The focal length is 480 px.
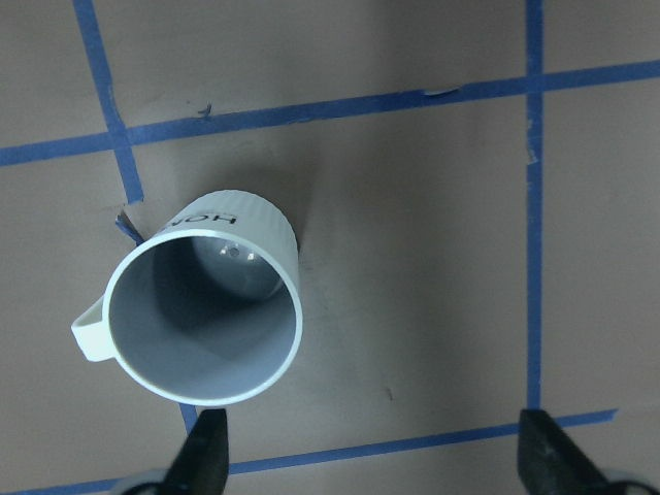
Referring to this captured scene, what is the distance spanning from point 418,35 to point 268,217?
12.9cm

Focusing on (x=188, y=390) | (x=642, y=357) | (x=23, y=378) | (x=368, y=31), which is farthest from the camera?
(x=642, y=357)

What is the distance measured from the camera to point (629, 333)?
0.33 meters

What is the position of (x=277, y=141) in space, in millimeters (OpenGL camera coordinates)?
(-32, 62, -276)

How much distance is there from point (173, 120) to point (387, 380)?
0.708 ft

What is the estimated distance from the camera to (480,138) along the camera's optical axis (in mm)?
282

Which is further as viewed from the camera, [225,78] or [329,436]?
[329,436]

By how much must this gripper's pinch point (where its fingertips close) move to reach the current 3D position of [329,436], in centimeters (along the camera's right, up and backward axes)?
(-1.5, -7.7, -18.3)

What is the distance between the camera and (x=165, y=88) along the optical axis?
0.26 metres

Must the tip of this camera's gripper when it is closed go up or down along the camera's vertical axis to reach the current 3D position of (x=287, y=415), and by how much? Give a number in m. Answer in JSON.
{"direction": "down", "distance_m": 0.059}

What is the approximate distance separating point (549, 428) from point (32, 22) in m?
0.30

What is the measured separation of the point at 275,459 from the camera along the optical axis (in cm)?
34.7

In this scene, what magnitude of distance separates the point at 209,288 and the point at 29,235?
0.360ft

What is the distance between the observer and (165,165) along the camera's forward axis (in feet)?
0.91

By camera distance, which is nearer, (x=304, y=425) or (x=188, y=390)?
(x=188, y=390)

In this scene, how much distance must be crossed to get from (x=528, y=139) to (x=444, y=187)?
56 millimetres

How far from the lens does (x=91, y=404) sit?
0.32 metres

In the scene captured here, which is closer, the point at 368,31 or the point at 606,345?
the point at 368,31

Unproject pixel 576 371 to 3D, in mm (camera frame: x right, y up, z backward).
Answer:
(173, -87, -338)

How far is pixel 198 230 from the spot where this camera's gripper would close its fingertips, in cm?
10.0

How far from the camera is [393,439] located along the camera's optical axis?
34.7 centimetres

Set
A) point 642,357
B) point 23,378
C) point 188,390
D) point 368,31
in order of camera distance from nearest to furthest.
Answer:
point 188,390 → point 368,31 → point 23,378 → point 642,357

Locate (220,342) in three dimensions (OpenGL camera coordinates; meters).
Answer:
(-0.062, -0.051, -0.262)

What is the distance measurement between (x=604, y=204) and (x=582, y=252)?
0.107ft

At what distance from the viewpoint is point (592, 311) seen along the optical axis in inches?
12.75

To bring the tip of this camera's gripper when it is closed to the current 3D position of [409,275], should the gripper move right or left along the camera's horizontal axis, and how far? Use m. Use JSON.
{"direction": "right", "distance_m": 0.037}

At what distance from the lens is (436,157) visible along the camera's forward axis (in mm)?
284
